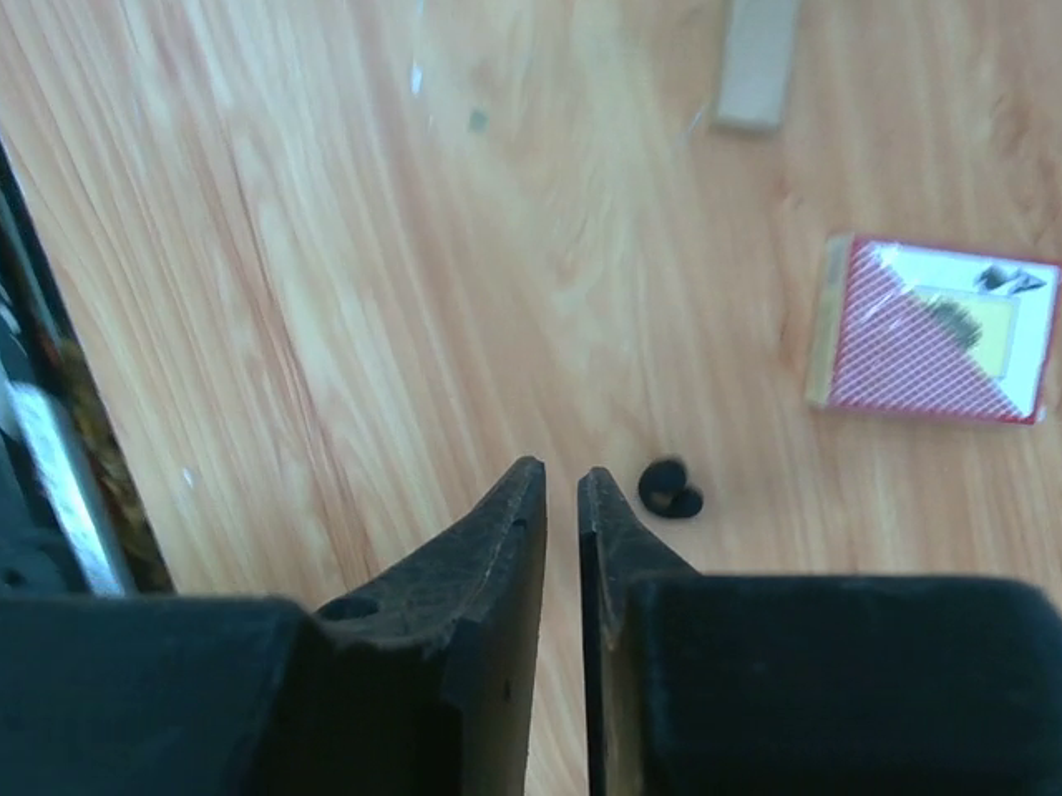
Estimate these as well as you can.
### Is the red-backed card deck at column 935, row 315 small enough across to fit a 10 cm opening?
Yep

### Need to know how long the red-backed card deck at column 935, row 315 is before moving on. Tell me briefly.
Estimated 9.3 cm.

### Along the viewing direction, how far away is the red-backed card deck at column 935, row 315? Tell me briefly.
26.8 cm.

